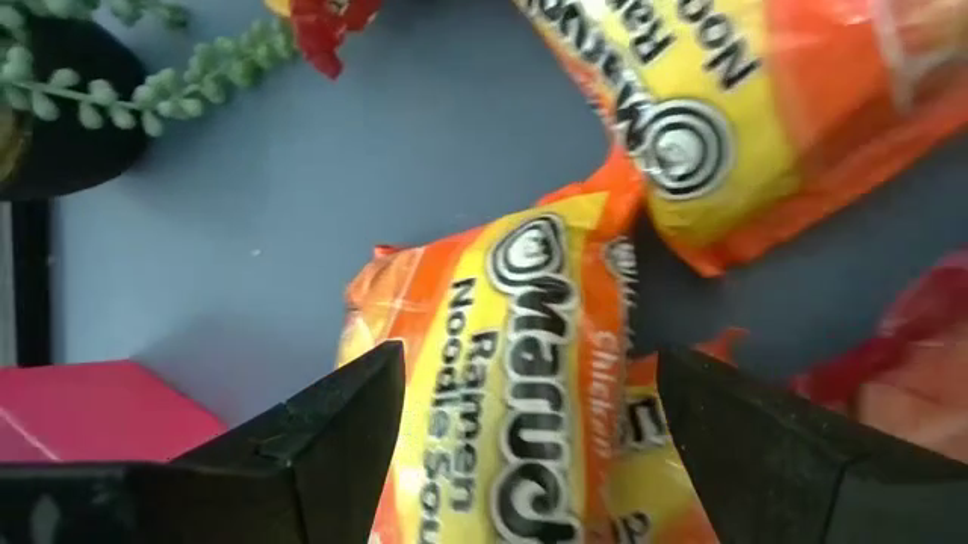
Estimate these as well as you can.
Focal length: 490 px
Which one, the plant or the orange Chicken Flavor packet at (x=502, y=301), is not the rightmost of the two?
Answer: The plant.
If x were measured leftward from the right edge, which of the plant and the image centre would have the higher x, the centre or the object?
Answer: The object.
